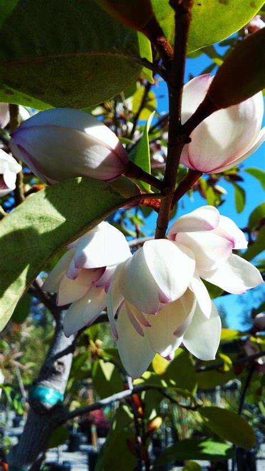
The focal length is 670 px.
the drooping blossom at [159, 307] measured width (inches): 1.6
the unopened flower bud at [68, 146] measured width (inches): 0.9
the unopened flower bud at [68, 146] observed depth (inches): 8.7
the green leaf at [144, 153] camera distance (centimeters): 28.0
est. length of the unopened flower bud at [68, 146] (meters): 0.039
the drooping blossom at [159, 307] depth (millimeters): 225
